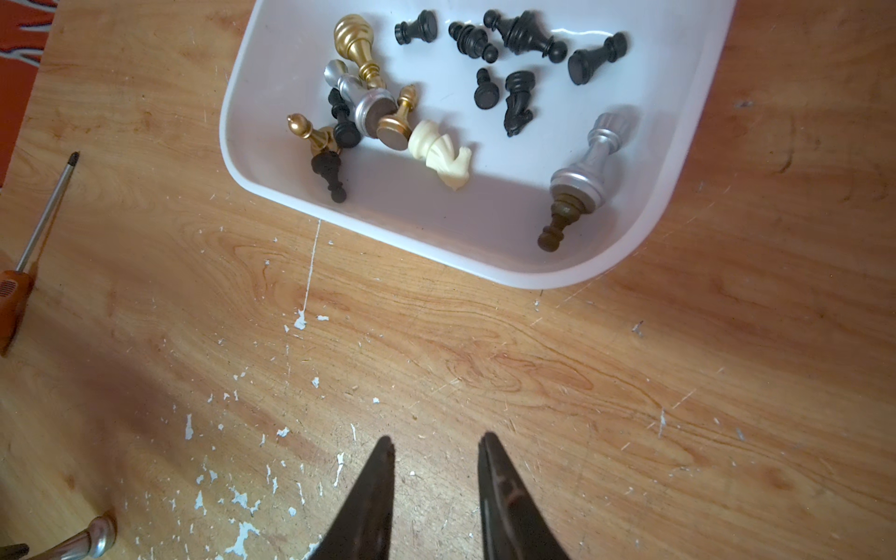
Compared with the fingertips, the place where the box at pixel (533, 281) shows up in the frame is higher.
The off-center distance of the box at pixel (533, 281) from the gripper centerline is 0.036 meters right.
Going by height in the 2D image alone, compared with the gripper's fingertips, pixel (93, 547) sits lower.
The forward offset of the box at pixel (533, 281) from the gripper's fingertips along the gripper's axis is 0.047 meters.
